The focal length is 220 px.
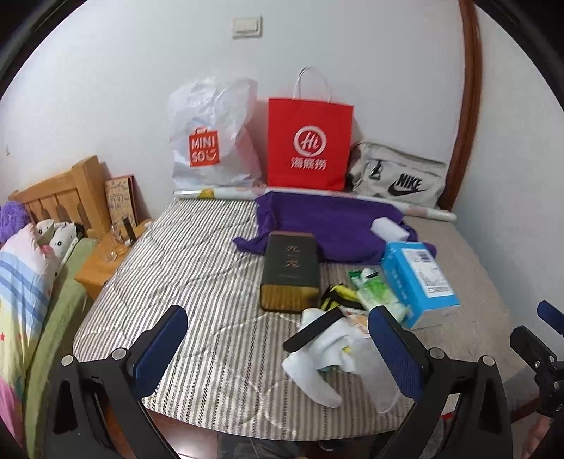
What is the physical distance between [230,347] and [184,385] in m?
0.082

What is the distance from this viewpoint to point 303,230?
463 millimetres

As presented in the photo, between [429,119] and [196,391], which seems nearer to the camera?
[196,391]

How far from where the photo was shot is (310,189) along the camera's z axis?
22.11 inches

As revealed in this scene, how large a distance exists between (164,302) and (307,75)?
0.681 m

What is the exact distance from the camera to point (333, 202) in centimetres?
53.6

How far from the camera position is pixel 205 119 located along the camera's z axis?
0.455 meters

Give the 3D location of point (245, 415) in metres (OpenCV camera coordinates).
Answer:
(-0.038, 0.193, 0.188)

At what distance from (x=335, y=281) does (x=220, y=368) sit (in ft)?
0.756

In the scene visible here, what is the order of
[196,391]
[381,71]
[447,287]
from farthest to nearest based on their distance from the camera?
1. [381,71]
2. [447,287]
3. [196,391]

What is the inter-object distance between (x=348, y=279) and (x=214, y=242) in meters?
0.269

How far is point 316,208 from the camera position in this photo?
0.536 m

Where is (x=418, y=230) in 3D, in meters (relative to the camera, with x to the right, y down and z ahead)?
(0.386, -0.040, 0.510)

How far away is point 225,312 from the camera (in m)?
0.300

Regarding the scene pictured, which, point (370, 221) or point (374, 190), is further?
point (374, 190)

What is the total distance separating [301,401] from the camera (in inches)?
8.05

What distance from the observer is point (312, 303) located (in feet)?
0.940
